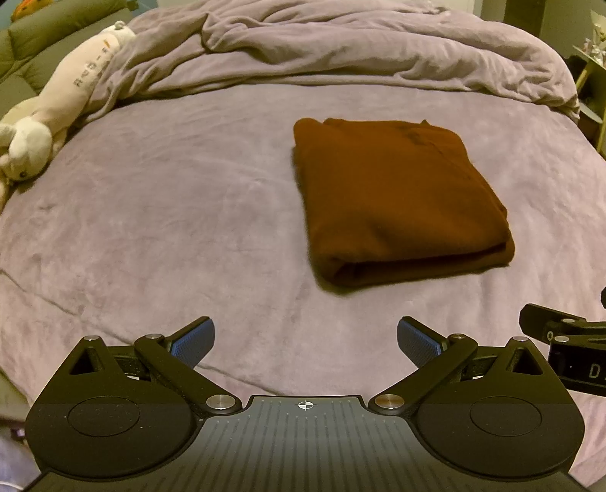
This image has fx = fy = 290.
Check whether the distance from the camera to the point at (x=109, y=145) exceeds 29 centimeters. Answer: yes
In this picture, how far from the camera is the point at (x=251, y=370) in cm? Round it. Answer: 22 centimeters
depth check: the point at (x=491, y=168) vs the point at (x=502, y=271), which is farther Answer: the point at (x=491, y=168)
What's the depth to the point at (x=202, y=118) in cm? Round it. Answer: 49 centimeters
